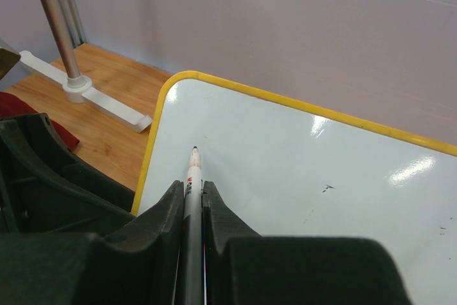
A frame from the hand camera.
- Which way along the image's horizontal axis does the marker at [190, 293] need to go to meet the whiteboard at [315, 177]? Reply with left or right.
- right
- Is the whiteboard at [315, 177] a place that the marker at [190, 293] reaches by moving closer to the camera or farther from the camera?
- farther
